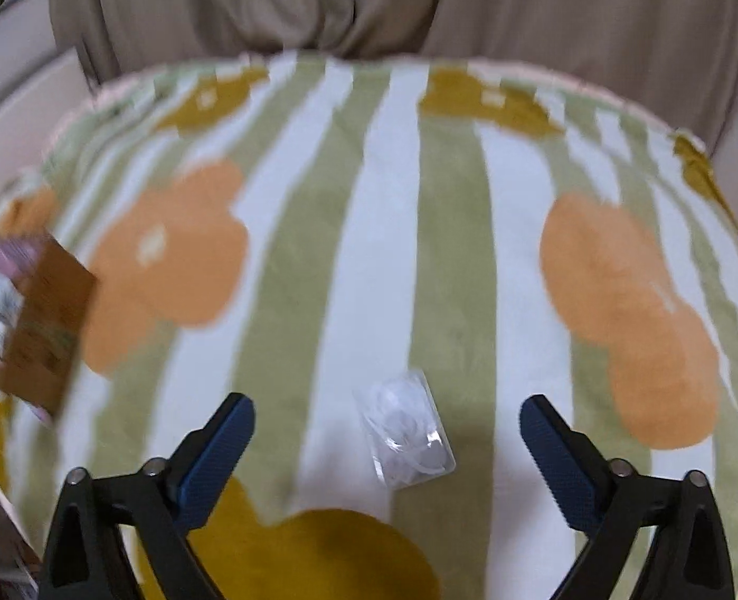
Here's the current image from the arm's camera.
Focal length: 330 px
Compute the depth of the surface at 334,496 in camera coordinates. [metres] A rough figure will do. Maybe 0.20 metres.
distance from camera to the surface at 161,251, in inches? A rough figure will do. 12 inches or so.
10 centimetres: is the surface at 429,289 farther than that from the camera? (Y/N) Y
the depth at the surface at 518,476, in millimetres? Estimated at 195 millimetres.
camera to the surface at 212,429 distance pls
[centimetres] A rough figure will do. The surface at 212,429 sits about 9 centimetres away.
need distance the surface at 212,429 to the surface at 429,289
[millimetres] It comes to 214 millimetres.
